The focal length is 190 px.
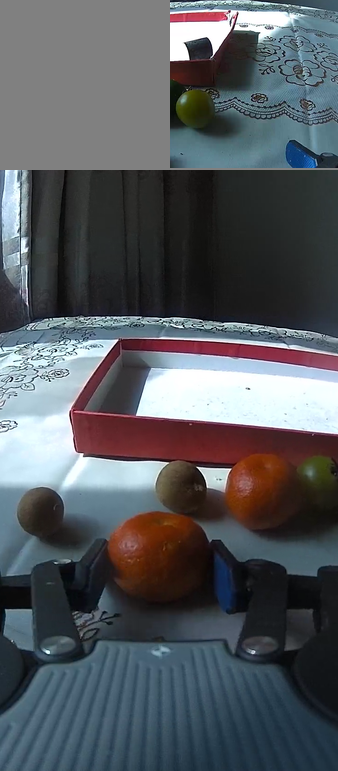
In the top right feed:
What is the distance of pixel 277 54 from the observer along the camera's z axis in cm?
30.2

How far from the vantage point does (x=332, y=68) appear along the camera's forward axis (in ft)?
0.918

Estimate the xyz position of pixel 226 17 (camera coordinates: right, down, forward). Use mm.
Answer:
(-49, -128, 363)

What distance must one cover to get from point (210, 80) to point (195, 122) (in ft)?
0.231

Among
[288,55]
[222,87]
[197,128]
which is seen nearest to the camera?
[197,128]

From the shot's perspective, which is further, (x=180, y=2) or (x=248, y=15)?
(x=180, y=2)

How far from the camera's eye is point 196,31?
35.8 centimetres

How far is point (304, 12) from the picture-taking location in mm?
546

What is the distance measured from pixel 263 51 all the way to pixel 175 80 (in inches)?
5.82

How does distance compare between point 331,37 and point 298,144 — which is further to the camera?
point 331,37

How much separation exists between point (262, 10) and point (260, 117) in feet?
1.369

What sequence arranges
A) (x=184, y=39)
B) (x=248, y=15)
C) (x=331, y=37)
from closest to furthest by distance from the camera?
(x=184, y=39), (x=331, y=37), (x=248, y=15)

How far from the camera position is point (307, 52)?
0.317 m

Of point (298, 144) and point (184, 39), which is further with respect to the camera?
point (184, 39)

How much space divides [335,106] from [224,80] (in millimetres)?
137

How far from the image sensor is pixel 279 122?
188 millimetres

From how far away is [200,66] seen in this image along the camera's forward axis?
0.210 m

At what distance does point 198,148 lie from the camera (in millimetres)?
156

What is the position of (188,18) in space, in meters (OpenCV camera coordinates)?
(-0.127, -0.132, 0.363)

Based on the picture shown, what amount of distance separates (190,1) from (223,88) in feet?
3.215

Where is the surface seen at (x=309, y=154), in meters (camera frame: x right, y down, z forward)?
(0.033, 0.039, 0.105)

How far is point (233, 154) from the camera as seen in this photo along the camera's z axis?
0.155 metres

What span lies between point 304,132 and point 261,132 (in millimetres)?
41
